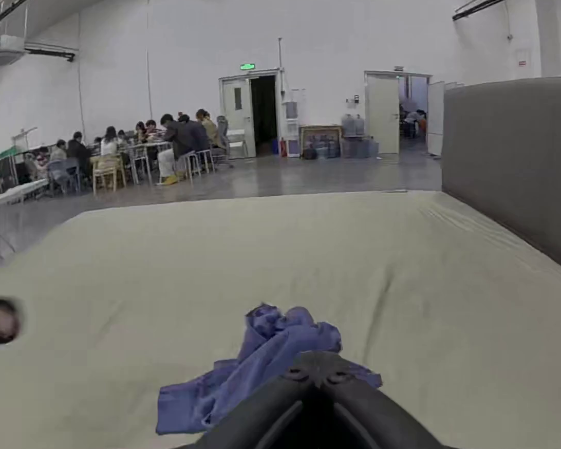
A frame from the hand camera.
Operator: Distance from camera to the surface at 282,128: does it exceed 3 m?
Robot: Yes
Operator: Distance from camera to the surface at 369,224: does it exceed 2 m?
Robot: No
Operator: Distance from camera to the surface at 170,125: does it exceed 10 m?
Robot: No
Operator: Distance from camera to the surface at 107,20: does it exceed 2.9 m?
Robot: Yes
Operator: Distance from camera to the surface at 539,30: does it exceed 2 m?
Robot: Yes
